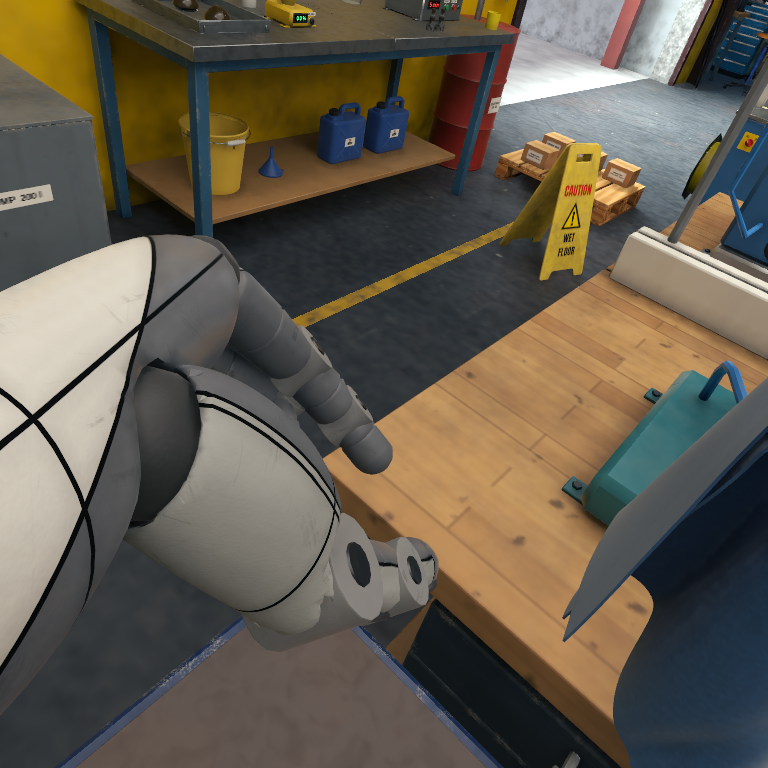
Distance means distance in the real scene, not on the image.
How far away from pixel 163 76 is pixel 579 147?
1.88 meters

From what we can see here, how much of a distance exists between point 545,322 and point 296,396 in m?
0.79

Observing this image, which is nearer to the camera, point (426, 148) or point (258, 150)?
point (258, 150)

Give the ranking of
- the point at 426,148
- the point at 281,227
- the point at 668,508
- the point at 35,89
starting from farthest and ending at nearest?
the point at 426,148
the point at 281,227
the point at 35,89
the point at 668,508

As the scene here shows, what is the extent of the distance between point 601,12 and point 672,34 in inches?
40.98

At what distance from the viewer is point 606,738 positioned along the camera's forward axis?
48.1 cm

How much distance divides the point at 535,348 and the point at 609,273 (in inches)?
13.46

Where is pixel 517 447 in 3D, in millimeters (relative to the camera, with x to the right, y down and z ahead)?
(162, 77, 687)

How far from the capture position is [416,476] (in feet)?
2.05

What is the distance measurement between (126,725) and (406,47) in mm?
2590

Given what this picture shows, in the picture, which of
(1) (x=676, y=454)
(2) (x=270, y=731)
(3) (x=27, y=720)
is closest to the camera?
(2) (x=270, y=731)

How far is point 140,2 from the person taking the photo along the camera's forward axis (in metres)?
1.98

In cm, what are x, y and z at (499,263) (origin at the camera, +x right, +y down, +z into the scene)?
(59.4, -62.0, 291.9)

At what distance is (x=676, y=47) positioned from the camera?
7.18 meters

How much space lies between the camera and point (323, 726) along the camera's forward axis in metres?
0.50

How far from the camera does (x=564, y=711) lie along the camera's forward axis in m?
0.51

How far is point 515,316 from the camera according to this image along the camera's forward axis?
2.57 metres

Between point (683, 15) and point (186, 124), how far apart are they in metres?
7.33

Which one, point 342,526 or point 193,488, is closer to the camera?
point 193,488

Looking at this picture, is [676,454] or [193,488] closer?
[193,488]

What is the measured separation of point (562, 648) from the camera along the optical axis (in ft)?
1.67

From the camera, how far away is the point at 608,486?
59.1 cm

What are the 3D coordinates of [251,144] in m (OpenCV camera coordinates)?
(-0.685, -1.238, 2.933)
